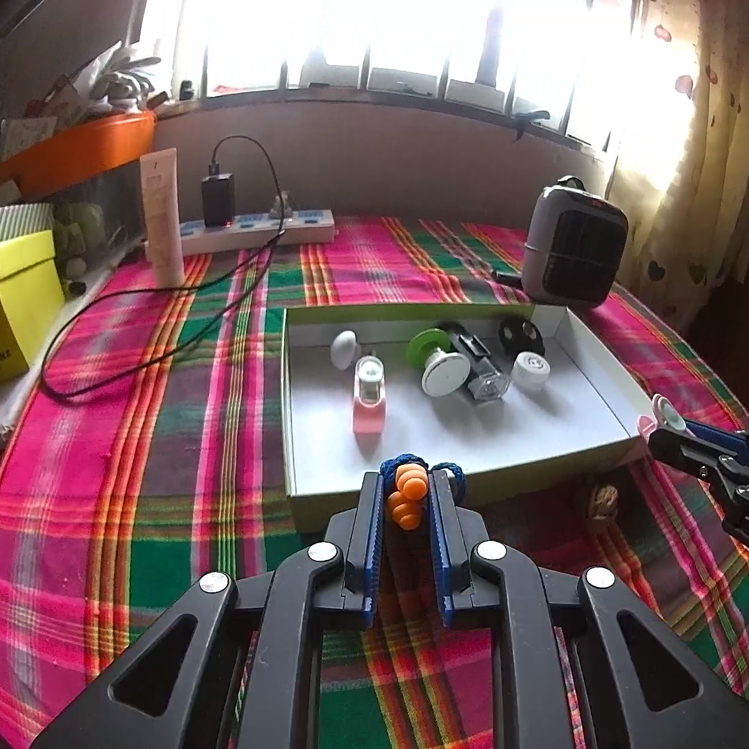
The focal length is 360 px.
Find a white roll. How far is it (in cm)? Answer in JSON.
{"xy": [531, 369], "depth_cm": 24.3}
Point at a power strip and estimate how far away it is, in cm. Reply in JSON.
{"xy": [257, 228], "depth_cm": 37.8}
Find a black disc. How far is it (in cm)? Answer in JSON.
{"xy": [521, 336], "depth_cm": 27.3}
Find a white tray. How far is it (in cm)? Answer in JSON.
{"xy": [600, 369], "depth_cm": 25.9}
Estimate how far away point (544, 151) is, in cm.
55.7
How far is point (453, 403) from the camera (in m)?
0.233
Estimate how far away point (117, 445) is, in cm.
16.8
